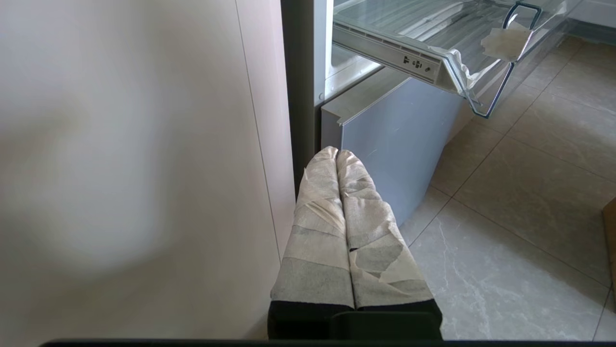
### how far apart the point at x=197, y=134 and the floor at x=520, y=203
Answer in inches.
57 inches.

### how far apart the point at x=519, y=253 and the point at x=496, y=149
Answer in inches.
23 inches.

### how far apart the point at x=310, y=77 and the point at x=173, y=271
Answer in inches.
15 inches.

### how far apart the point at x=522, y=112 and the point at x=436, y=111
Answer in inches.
51 inches.

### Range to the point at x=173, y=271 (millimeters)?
520 millimeters.

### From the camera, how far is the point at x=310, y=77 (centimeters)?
49 centimeters.

